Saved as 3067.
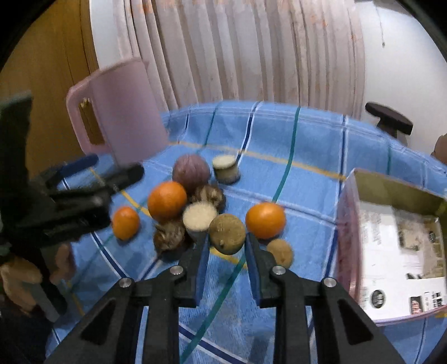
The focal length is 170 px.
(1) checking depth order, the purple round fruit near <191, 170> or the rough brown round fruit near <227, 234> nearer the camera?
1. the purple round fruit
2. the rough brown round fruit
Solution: 2
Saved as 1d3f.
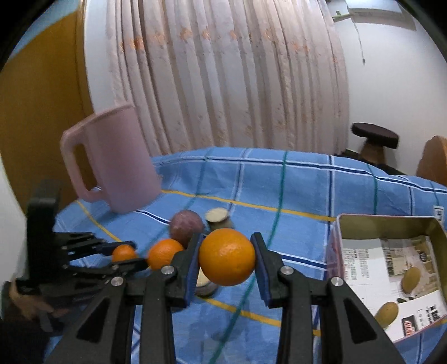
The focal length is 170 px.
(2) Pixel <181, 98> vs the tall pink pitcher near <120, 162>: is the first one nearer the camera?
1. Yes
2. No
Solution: 2
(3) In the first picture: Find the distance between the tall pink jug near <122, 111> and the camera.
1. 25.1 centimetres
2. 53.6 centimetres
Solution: 1
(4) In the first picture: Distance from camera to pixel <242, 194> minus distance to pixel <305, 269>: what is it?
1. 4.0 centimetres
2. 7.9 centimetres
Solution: 2
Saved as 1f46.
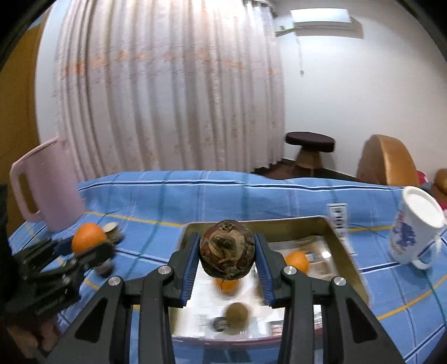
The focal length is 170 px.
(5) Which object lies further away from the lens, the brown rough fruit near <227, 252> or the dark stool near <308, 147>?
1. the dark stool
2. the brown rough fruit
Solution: 1
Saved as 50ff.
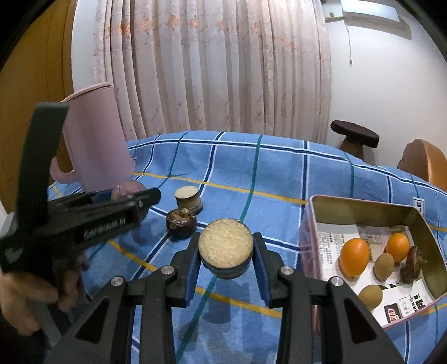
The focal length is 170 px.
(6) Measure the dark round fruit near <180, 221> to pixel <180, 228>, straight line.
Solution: 0.8 centimetres
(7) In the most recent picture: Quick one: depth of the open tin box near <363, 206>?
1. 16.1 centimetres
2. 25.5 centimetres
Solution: 1
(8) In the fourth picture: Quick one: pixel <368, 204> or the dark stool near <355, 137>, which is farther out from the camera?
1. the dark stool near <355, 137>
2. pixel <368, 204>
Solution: 1
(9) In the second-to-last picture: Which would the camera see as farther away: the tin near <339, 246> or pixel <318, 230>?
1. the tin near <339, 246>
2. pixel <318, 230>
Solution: 2
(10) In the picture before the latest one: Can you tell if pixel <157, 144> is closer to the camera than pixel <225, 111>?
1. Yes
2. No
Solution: 1
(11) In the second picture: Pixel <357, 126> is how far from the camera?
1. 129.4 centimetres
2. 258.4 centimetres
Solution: 1
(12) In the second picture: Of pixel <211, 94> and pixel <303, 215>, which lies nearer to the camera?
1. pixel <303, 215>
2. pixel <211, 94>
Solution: 1
